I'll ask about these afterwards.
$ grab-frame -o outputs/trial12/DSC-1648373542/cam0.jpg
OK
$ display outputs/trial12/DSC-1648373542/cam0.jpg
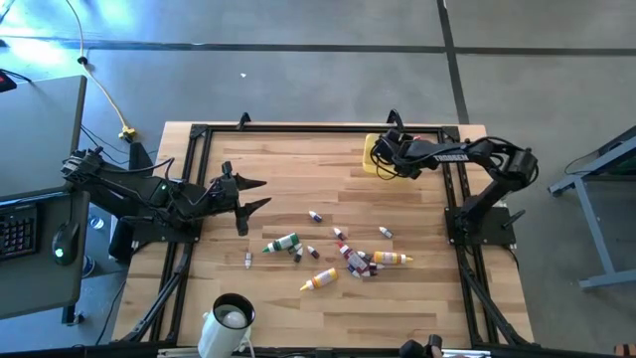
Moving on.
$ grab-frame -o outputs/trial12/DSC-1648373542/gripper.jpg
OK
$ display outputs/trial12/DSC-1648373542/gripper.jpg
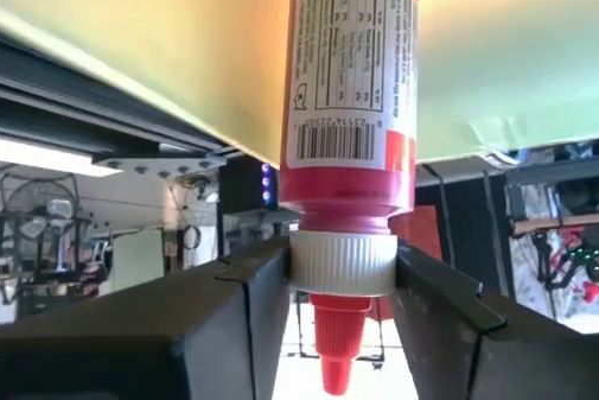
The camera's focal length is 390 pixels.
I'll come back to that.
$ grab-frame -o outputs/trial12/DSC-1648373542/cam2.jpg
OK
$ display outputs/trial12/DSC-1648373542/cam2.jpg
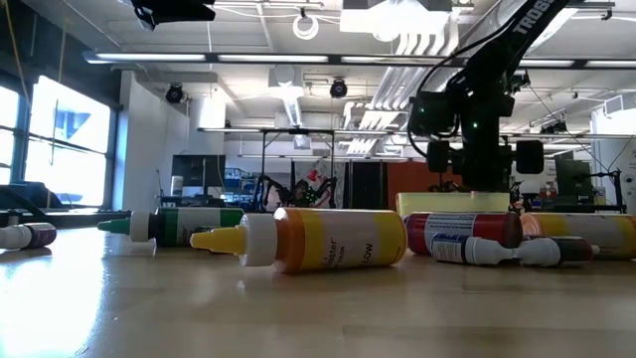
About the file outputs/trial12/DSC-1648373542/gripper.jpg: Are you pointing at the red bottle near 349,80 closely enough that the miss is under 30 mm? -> No
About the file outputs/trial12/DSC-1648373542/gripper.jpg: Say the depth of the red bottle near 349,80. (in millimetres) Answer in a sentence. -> Looking through the camera, the red bottle near 349,80 is about 93 mm away.
